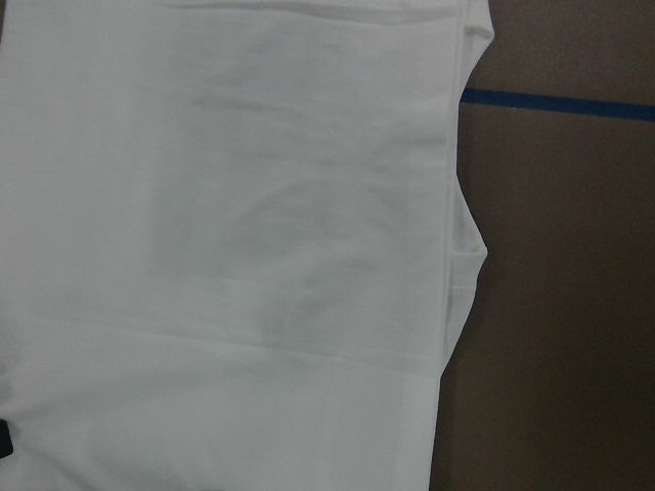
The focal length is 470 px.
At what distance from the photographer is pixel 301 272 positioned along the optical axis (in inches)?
12.17

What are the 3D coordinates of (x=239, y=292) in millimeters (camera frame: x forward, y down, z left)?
(312, 32, 59)

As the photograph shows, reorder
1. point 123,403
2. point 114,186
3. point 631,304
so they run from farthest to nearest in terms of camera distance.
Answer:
point 114,186 → point 123,403 → point 631,304

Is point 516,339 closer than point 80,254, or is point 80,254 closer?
point 516,339

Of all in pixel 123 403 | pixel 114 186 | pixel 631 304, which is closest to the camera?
pixel 631 304

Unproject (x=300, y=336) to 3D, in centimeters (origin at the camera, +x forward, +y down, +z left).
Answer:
(30.5, 5.9, 1.8)

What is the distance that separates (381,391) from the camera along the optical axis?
0.970ft

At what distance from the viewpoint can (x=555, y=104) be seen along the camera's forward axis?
0.305 m

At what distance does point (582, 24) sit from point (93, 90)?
33.8 centimetres

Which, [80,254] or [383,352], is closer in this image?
[383,352]

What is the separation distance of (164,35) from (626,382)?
381 millimetres

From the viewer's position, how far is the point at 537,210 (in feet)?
0.980

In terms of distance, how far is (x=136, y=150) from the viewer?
332 millimetres

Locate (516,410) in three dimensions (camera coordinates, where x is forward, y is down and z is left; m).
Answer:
(0.288, 0.102, -0.114)

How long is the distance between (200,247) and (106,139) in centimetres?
10.5

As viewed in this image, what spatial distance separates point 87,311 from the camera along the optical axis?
12.76 inches

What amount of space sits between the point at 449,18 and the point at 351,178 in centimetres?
12.6

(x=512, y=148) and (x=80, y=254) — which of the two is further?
(x=80, y=254)

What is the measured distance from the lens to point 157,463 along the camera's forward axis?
0.984ft

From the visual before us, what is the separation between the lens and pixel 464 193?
30.4 cm

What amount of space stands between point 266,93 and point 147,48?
95mm

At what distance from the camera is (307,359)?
0.996 ft

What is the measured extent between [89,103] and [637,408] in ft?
1.351
